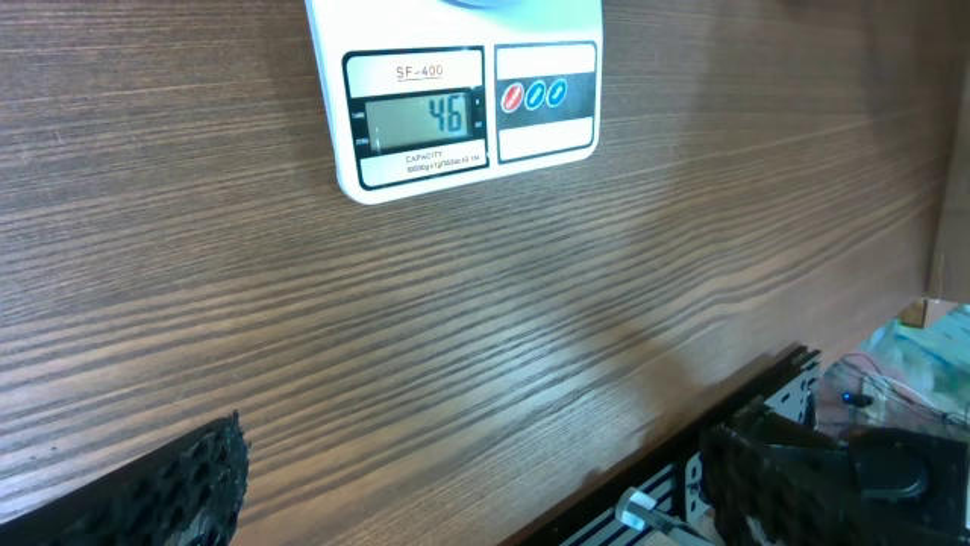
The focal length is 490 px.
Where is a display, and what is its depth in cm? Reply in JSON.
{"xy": [416, 120], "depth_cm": 21.3}
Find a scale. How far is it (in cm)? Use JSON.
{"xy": [459, 81], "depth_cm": 21.9}
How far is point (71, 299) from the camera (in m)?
0.17
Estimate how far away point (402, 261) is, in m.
0.24
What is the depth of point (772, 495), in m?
0.08
